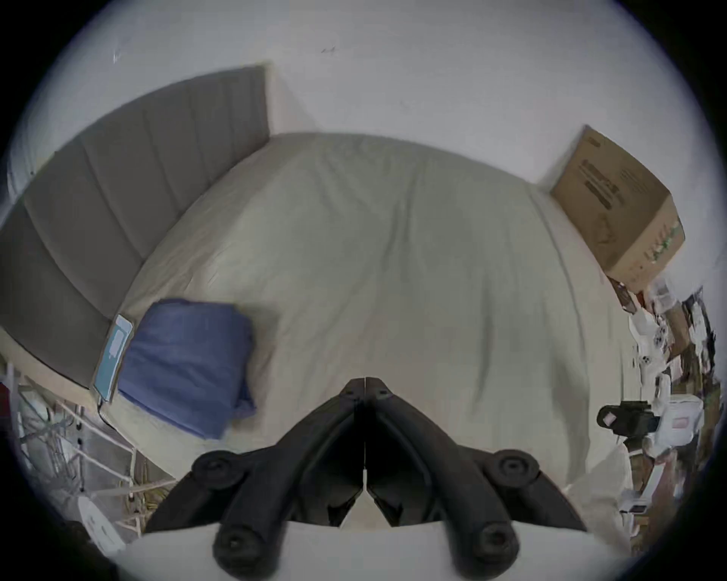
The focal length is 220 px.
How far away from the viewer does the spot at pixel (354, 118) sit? ~742 mm.
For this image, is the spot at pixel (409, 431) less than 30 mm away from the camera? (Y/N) N.
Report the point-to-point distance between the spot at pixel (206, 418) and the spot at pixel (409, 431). ~252 mm.
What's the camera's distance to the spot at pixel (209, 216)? ~419 mm.
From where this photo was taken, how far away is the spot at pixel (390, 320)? ~310 mm.
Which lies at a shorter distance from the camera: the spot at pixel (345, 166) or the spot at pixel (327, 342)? The spot at pixel (327, 342).
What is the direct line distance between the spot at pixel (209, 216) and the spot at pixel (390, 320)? ~486 mm.
